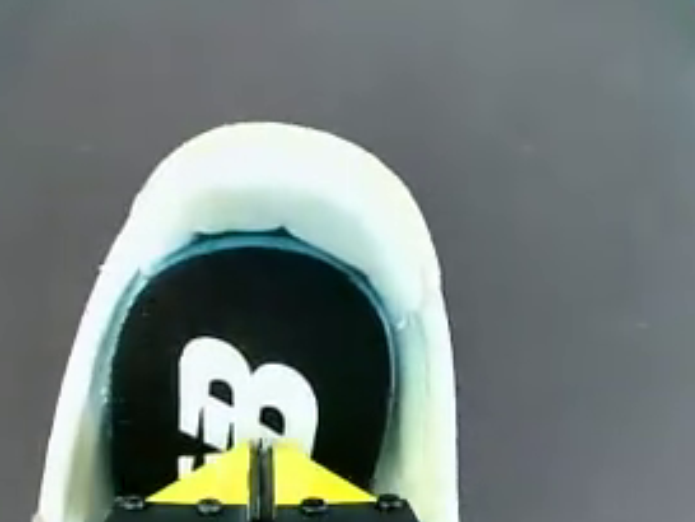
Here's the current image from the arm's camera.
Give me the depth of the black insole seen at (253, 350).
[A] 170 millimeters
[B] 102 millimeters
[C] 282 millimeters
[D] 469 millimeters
[B] 102 millimeters
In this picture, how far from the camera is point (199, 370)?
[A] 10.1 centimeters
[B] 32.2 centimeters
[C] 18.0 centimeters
[A] 10.1 centimeters
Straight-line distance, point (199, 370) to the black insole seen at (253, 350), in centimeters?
1.1 centimeters
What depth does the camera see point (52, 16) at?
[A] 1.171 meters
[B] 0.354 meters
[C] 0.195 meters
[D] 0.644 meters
[C] 0.195 meters
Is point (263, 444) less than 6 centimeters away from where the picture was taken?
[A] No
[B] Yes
[A] No
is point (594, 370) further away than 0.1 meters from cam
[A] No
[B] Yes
[B] Yes
